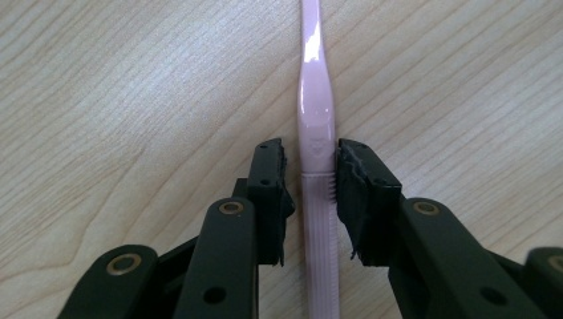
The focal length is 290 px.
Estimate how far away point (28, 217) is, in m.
0.11
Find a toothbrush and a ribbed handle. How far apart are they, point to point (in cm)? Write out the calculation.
Toothbrush: at (318, 141), depth ≈ 8.9 cm
Ribbed handle: at (319, 204), depth ≈ 9.3 cm
Offset in the image plane ≈ 2.0 cm
Depth offset = 9.3 - 8.9 = 0.4 cm
Total distance = √(offset in the image plane² + depth offset²) = √(2.0² + 0.4²) = 2.0 cm
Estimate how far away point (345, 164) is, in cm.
8.5
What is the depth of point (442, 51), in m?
0.10
